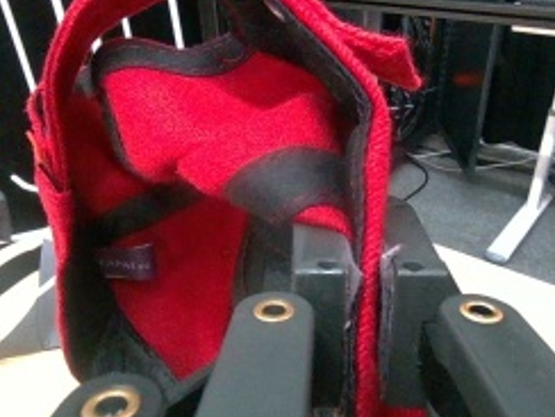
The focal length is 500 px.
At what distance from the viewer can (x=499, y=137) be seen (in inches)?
85.65

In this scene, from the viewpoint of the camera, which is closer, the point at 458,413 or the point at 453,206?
the point at 458,413

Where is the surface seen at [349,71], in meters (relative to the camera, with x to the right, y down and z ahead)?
(0.014, -0.026, 0.096)

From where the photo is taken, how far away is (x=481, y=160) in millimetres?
2149

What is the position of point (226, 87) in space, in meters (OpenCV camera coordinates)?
(-0.013, -0.032, 0.133)

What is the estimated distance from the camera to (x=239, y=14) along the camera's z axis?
12.6 centimetres

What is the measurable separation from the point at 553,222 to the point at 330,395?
6.268 ft

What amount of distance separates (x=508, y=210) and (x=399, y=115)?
1.896 feet

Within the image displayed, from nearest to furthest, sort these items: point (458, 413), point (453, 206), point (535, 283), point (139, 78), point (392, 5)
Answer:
point (458, 413)
point (139, 78)
point (535, 283)
point (392, 5)
point (453, 206)

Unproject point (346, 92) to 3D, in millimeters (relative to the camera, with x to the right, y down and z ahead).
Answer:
(15, -24, 104)

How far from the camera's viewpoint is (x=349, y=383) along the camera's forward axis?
84 millimetres

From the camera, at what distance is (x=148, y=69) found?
13.3 centimetres

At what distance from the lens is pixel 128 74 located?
13.2 cm

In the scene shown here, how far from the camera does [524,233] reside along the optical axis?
63.90 inches

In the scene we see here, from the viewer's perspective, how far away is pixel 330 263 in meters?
0.080

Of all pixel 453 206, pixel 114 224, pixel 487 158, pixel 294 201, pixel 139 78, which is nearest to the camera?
pixel 294 201

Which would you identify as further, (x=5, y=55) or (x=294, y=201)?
(x=5, y=55)

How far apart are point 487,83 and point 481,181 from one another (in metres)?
0.543

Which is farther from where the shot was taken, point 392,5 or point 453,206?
point 453,206

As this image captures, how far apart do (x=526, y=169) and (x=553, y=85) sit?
0.361 meters

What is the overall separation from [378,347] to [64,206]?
0.337 ft

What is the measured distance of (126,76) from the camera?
0.435ft
